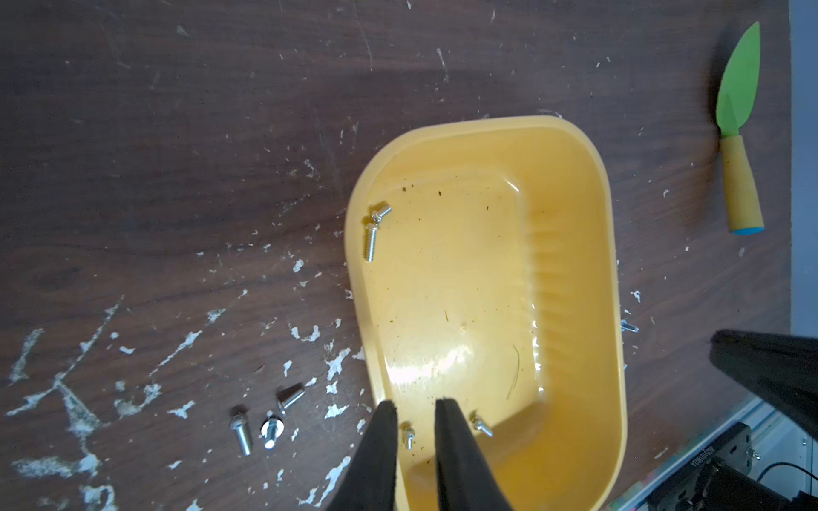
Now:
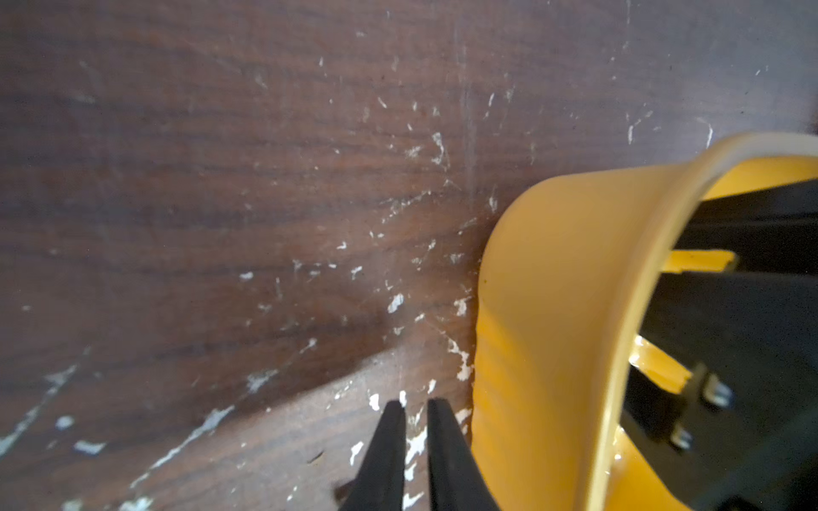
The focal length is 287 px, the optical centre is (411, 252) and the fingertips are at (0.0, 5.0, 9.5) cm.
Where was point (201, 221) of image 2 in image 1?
[173, 226]
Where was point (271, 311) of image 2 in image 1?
[217, 273]
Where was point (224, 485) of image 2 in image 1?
[202, 381]
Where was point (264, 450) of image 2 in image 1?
[224, 361]
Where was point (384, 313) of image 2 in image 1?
[291, 272]
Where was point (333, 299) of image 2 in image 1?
[254, 265]
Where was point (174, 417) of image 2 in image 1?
[169, 335]
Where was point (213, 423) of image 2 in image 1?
[191, 340]
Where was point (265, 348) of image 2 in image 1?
[216, 295]
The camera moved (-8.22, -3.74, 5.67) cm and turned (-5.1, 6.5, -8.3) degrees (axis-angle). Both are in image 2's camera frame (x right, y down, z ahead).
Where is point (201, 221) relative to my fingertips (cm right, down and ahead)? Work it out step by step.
In image 1: (173, 226)
Lens distortion: small
Corrected for the turn = (173, 226) rotated by (5.1, -6.5, 8.3) degrees = (116, 154)
Shift in x = 116 - 201 = -85 px
Pixels from centre = 116 - 411 = -295 px
Depth = (focal length * move right - pixels from centre * move ahead) / shift = (287 * (-8.22) - (-295) * 5.67) / (-85) = (-2359.14 - (-1672.65)) / (-85) = -686.49 / (-85) = 8.1 cm
Right of the camera = (x - centre x) * depth / focal length = (201 - 411) * 8.1 / 287 = -5.9 cm
Down from the camera = (y - centre y) * depth / focal length = (221 - 252) * 8.1 / 287 = -0.9 cm
From the fingertips = (right, down, depth) - fingertips = (-5.9, -0.9, 8.1) - (0.0, 5.0, 9.5) = (-5.9, -5.9, -1.4) cm
Between the fingers? no
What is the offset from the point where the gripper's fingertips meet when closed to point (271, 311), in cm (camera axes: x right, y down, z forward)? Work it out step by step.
In image 1: (217, 273)
Lens distortion: small
Corrected for the turn = (217, 273) rotated by (5.1, -6.5, 8.3) degrees = (166, 215)
Shift in x = 166 - 271 = -105 px
Pixels from centre = 166 - 411 = -245 px
Depth = (focal length * move right - pixels from centre * move ahead) / shift = (287 * (-8.22) - (-245) * 5.67) / (-105) = (-2359.14 - (-1389.15)) / (-105) = -969.99 / (-105) = 9.2 cm
Right of the camera = (x - centre x) * depth / focal length = (271 - 411) * 9.2 / 287 = -4.5 cm
Down from the camera = (y - centre y) * depth / focal length = (311 - 252) * 9.2 / 287 = 1.9 cm
From the fingertips = (right, down, depth) - fingertips = (-4.5, 1.9, 9.2) - (0.0, 5.0, 9.5) = (-4.5, -3.1, -0.3) cm
Between the fingers? no
